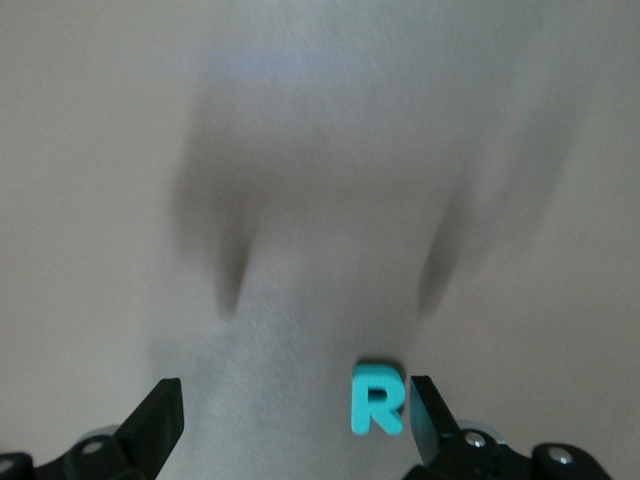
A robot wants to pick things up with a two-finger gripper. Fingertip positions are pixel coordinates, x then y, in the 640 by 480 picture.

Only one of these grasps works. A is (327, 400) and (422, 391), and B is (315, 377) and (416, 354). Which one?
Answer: A

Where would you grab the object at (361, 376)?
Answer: [[327, 397], [423, 396]]

